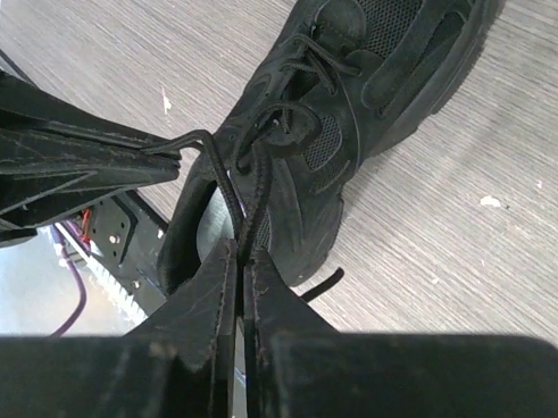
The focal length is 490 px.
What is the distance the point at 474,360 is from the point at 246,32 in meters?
0.363

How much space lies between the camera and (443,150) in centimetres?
29.9

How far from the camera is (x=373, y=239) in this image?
0.342 metres

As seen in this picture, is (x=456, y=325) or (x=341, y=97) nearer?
(x=341, y=97)

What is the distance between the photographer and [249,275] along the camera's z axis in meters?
0.107

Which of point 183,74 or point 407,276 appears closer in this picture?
point 407,276

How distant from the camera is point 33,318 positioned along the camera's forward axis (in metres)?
0.704

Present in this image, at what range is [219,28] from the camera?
38.0 centimetres

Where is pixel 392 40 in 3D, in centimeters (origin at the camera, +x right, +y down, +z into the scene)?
(5.4, -8.1, 23.5)

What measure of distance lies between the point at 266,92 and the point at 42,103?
12.0cm

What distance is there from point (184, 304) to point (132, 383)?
58mm

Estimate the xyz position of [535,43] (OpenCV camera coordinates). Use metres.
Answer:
(0.133, -0.086, 0.257)

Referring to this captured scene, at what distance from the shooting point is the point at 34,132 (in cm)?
18.3

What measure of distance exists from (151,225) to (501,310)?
0.320 meters

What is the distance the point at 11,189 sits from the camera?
20.3cm

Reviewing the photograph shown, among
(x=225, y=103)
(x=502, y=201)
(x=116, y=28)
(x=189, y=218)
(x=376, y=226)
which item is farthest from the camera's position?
(x=116, y=28)

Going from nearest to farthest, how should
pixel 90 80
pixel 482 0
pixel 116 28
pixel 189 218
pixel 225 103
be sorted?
pixel 482 0, pixel 189 218, pixel 225 103, pixel 116 28, pixel 90 80

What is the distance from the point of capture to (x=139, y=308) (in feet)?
1.726

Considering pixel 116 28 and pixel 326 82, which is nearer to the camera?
pixel 326 82

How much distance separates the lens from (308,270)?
0.348 m

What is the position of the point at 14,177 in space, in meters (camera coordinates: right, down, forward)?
(-0.114, -0.013, 0.203)

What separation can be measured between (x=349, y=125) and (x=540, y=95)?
102mm

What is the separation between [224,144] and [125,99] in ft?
0.802
